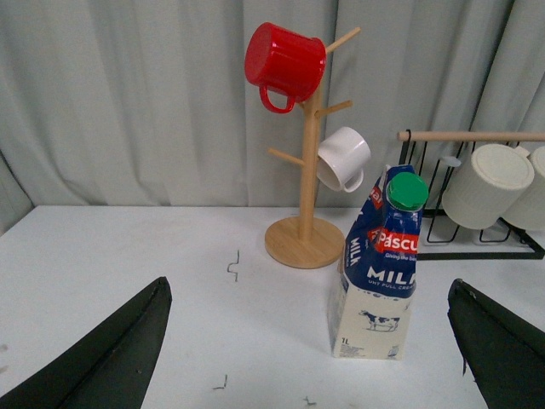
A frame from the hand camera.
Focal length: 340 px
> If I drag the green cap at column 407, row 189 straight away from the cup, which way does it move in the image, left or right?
right
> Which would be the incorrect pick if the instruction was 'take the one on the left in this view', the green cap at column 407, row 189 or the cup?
the green cap
